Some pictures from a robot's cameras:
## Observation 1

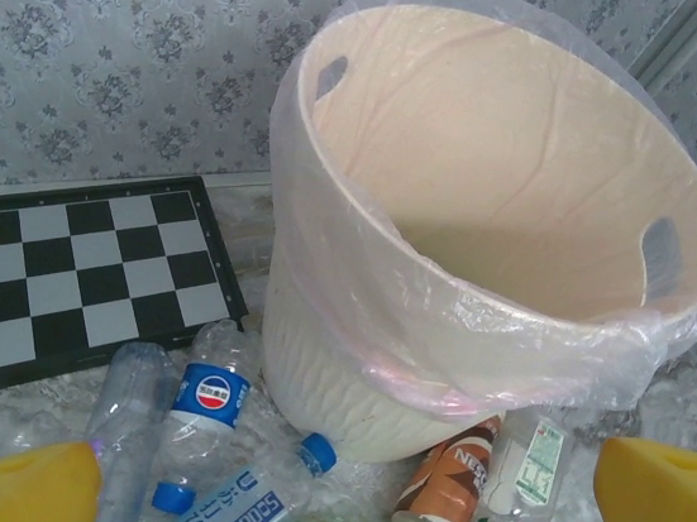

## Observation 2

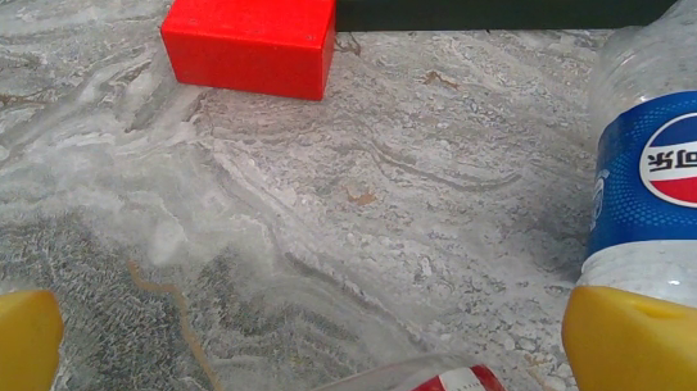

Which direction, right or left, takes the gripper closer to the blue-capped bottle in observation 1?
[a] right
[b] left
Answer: b
